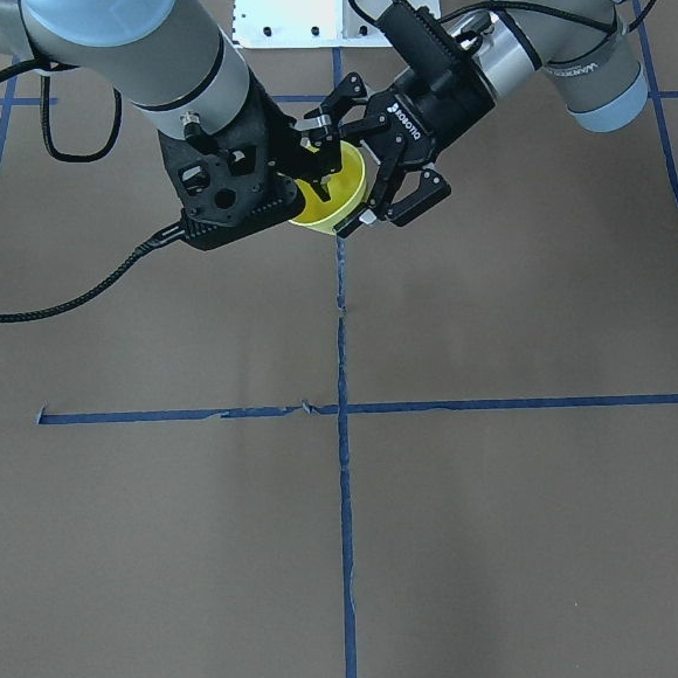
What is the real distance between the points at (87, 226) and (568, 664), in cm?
68.3
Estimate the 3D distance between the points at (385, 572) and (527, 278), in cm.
35.5
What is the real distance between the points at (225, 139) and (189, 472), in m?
0.393
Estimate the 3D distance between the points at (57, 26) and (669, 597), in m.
0.703
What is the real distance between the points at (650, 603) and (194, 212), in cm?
55.8
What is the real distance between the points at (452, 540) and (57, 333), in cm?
46.3
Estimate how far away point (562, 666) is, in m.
0.746
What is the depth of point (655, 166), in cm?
97.5
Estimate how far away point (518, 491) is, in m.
0.808
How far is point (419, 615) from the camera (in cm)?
75.6
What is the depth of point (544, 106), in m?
1.007
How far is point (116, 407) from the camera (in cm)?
82.4
